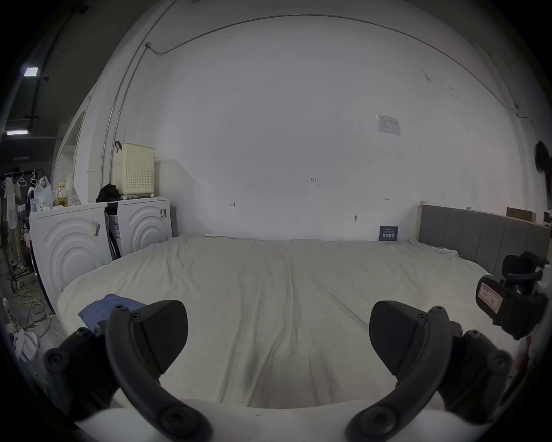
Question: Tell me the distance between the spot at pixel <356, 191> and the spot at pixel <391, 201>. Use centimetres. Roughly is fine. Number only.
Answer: 32

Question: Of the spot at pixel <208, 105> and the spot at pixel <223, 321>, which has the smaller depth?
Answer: spot at pixel <223, 321>

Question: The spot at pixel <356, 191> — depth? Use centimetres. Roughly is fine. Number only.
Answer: 115

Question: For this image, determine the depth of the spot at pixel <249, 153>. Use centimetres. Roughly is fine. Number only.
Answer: 123

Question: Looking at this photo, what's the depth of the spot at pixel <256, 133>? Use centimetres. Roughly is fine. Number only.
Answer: 120

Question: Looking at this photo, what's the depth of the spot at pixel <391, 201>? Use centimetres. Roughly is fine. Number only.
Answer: 110

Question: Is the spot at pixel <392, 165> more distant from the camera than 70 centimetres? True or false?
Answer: True.

